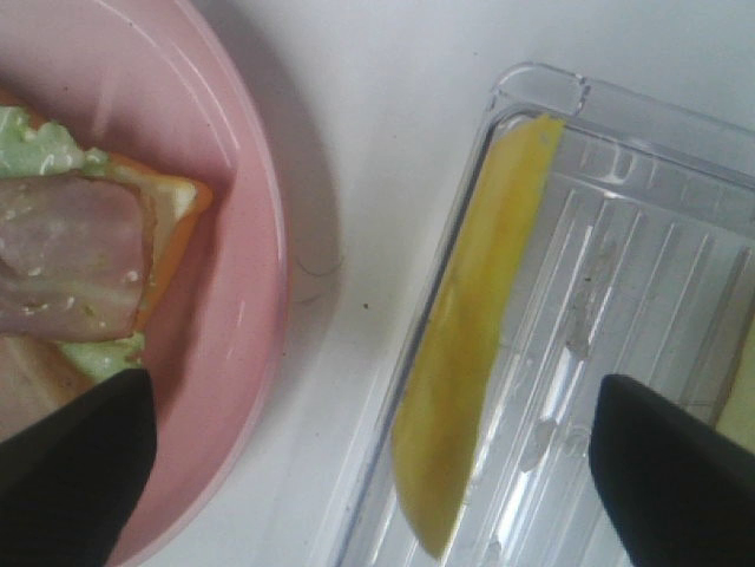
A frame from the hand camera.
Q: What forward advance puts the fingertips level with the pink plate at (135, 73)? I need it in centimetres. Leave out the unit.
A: 8.5
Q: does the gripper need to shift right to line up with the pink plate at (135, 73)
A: No
